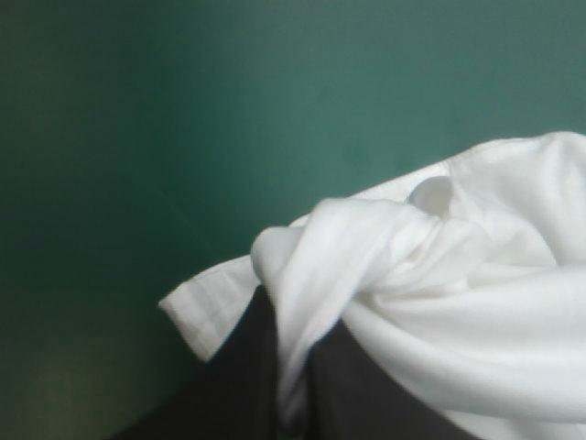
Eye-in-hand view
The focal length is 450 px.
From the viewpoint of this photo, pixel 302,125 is 21.4 cm away.
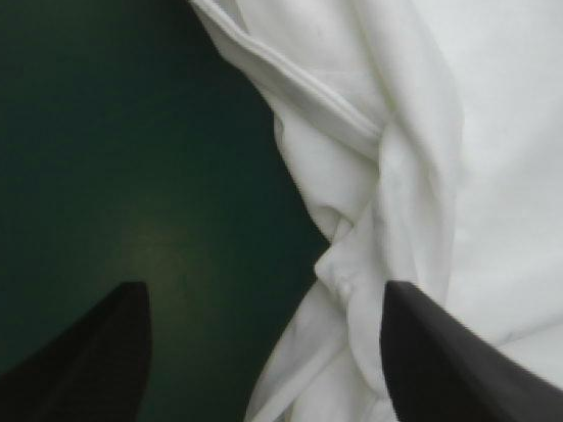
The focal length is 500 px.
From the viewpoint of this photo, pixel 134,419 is 10.8 cm away.
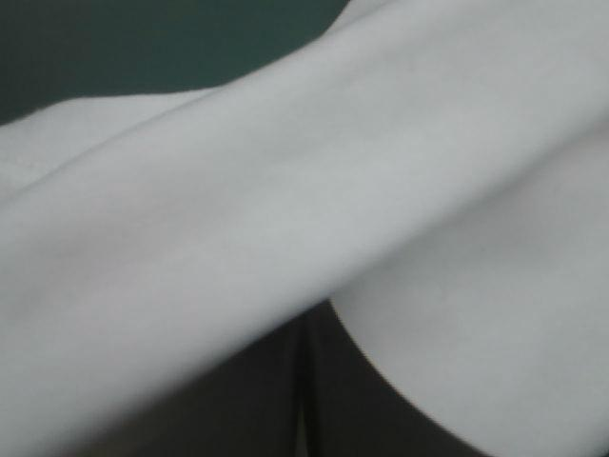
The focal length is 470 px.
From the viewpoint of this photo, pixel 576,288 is 14.7 cm away.
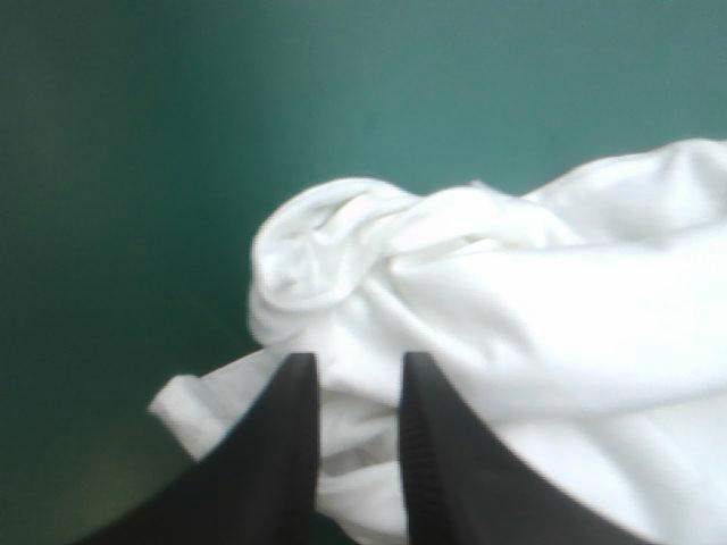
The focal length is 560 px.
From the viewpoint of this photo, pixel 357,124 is 20.8 cm away.
